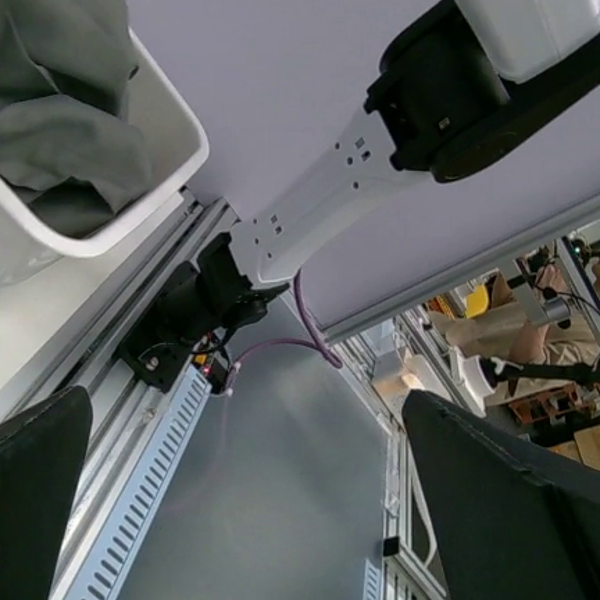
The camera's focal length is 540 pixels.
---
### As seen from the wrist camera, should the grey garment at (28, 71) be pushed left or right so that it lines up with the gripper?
right

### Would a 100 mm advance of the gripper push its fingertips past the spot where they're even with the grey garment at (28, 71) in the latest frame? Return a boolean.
false

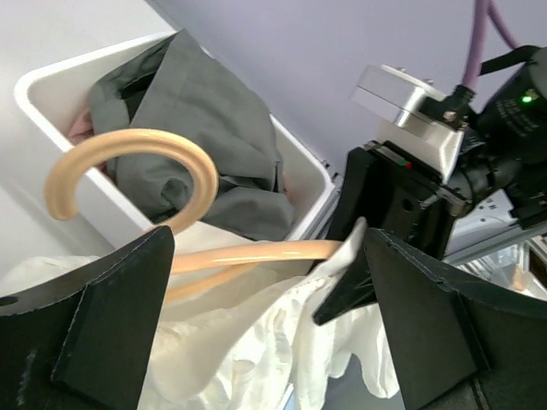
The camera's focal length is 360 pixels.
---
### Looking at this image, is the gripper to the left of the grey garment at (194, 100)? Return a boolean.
false

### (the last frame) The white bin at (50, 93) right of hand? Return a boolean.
false

